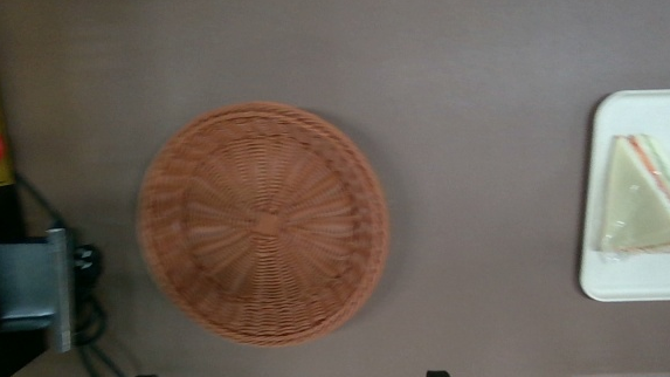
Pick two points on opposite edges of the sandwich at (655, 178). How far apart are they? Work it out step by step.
Physical size ≈ 13.8 cm
Opposite edges: (655, 139), (655, 252)
Size in the image = 252 - 139 = 113 px
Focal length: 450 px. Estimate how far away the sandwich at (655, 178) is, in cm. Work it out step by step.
Depth = focal length × physical size / size in the image = 450 × 13.8 / 113 = 55.0 cm
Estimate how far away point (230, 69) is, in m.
0.542
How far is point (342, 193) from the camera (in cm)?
56.2
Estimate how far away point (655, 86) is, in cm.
53.9
